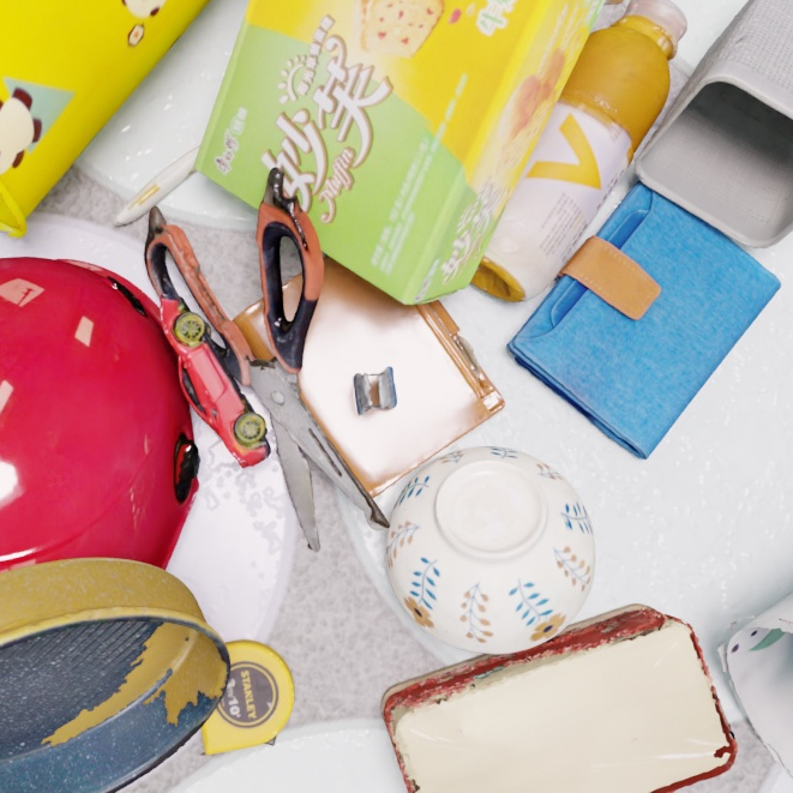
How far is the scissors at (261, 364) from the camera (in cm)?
60.9
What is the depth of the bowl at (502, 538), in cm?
58.3
